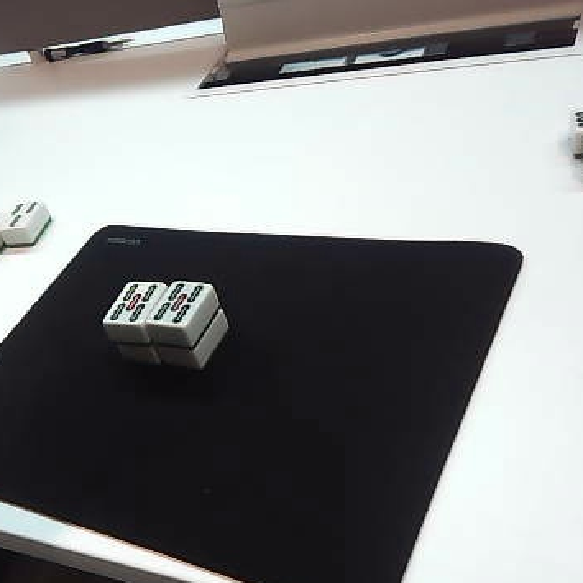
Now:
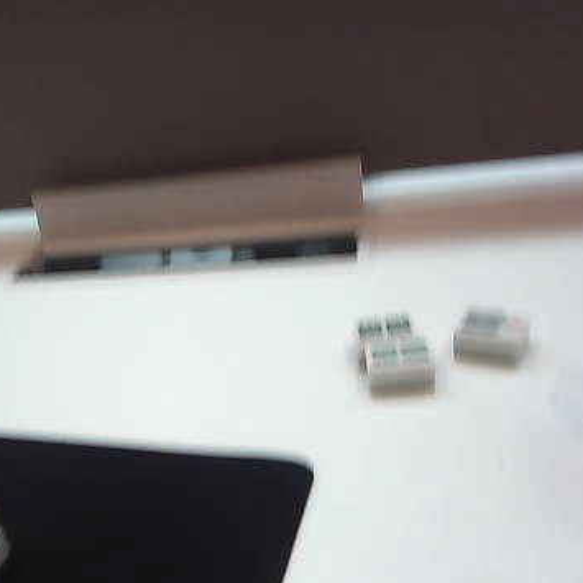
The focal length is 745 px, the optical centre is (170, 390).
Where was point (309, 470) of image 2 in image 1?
[519, 250]
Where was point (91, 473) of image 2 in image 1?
[298, 262]
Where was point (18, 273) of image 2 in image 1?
[203, 83]
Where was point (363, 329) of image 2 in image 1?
out of view
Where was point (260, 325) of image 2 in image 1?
[465, 120]
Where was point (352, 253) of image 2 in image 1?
[567, 42]
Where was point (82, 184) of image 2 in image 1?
out of view
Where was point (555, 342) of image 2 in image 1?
out of view
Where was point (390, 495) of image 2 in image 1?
out of view
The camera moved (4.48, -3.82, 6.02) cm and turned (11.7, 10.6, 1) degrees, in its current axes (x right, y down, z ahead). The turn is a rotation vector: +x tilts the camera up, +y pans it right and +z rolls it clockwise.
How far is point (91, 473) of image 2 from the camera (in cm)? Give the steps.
Match in image 1: (298, 262)
Lens distortion: small
Without the rotation = (298, 262) rotated by (-11.7, -10.6, -1) degrees = (157, 416)
Parallax in x = 157 - 91 = 66 px
Pixels from centre = 157 - 170 = -13 px
Depth = (focal length · move right - pixels from centre · move ahead) / parallax = (745 · 4.48 - (-13) · 6.02) / 66 = (3337.6 - (-78.26)) / 66 = 3415.86 / 66 = 51.8 cm
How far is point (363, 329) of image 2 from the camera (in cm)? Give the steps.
Match in image 1: out of view, so can't triangulate
Estimated depth ≈ 56.0 cm
